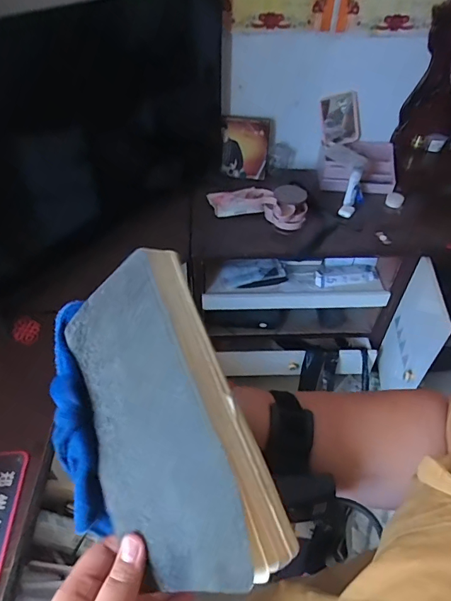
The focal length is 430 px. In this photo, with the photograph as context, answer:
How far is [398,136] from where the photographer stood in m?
1.431

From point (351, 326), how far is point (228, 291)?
47.3cm

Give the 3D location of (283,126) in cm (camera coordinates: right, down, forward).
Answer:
(19.8, -59.4, 145.6)

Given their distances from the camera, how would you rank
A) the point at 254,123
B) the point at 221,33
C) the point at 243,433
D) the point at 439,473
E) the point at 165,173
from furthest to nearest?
the point at 165,173 → the point at 254,123 → the point at 221,33 → the point at 243,433 → the point at 439,473

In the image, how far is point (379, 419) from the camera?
14.16 inches

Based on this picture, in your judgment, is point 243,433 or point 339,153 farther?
point 339,153

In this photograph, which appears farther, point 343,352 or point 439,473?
point 343,352

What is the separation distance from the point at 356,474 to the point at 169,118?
141.7 centimetres

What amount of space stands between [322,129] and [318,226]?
38.8 centimetres

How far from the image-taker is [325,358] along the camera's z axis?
151.3cm

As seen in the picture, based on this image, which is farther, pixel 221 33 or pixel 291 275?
pixel 291 275

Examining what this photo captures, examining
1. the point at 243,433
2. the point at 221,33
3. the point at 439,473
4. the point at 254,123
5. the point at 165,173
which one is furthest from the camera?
the point at 165,173

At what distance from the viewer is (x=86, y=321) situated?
0.331 meters

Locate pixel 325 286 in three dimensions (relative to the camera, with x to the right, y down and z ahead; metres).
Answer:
(0.338, -0.046, 1.420)

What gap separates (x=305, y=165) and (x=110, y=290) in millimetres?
1422

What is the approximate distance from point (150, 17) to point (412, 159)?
3.106 ft

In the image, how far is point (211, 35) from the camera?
3.943 feet

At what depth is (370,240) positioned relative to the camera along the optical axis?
1298 mm

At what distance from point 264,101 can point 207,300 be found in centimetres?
68.1

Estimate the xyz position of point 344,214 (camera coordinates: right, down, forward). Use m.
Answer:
(0.383, -0.276, 1.363)

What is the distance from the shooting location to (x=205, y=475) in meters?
0.254

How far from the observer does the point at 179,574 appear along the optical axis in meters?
0.274

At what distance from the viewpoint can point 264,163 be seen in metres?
1.467
